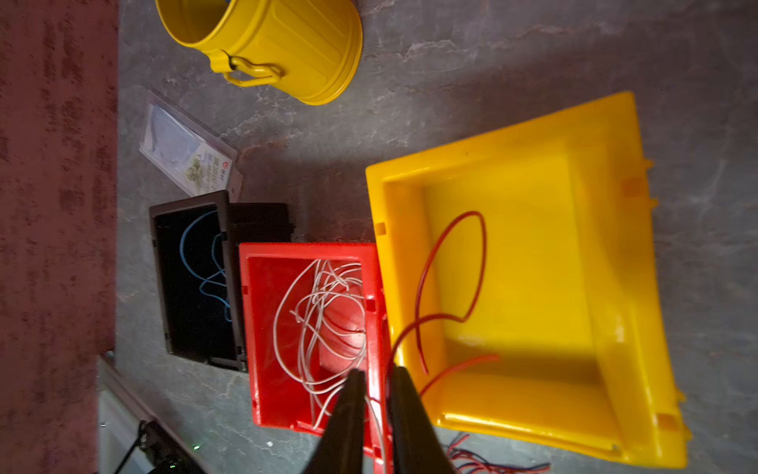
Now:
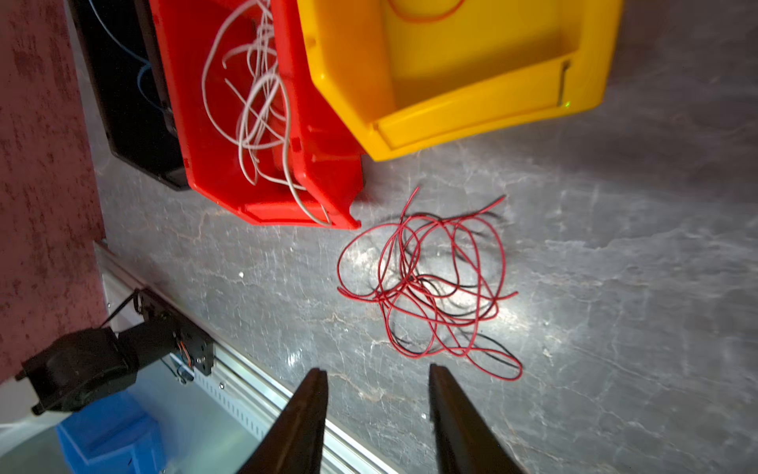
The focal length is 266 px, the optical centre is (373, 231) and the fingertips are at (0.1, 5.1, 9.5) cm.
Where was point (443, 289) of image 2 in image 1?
out of view
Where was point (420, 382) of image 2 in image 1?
out of view
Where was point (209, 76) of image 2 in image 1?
[279, 322]
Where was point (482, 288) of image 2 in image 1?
out of view
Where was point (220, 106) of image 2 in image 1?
[285, 340]
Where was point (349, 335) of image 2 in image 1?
out of view
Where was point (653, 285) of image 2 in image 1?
out of view
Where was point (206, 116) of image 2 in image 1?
[276, 359]
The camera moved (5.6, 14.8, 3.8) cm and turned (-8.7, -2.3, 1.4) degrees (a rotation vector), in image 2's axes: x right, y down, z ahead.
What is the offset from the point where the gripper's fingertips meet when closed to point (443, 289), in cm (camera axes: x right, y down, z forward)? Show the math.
Same point in image 1: out of view, so can't triangulate
Estimated depth ~ 21.0 cm
Right of the camera ~ 5.5 cm
Down from the camera ~ 4.2 cm
Offset = (right, down, depth) - fingertips = (5.5, 4.2, 21.0) - (0.1, 5.1, 9.5) = (5.4, -0.9, 11.5) cm
Between the fingers? no
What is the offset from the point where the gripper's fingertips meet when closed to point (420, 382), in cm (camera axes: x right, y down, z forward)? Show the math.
Same point in image 1: out of view, so can't triangulate
Estimated depth ~ 24.1 cm
Right of the camera ~ 4.2 cm
Down from the camera ~ 12.8 cm
Offset = (right, down, depth) - fingertips = (4.2, 12.8, 24.1) - (0.1, 5.1, 9.5) = (4.1, 7.7, 14.6) cm
Between the fingers? no
